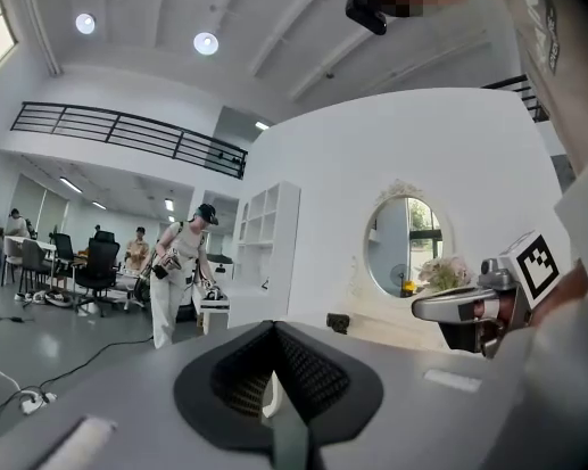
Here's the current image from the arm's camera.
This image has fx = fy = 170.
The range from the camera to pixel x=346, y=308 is 1.02 meters.
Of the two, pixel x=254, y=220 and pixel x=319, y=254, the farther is pixel x=254, y=220.
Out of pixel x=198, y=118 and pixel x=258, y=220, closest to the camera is pixel x=258, y=220.
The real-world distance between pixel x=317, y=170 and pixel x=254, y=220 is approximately 0.94 meters.
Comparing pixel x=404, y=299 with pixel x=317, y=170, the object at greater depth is pixel x=317, y=170.
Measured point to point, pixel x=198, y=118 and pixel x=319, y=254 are 4.01 meters apart.
